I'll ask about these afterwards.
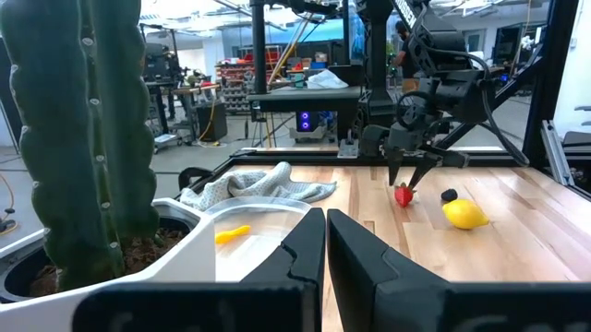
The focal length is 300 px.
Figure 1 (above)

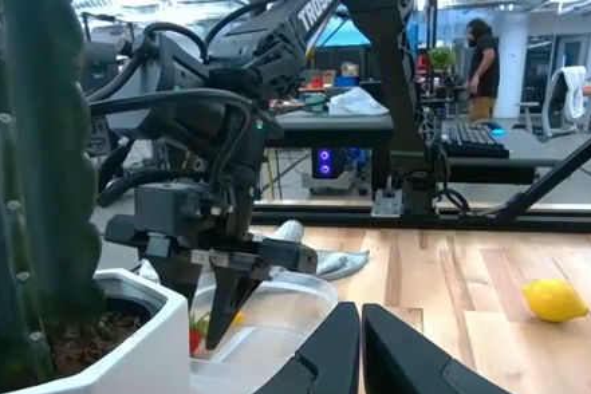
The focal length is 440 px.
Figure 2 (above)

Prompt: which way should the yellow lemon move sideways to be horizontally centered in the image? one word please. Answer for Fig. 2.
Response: Left.

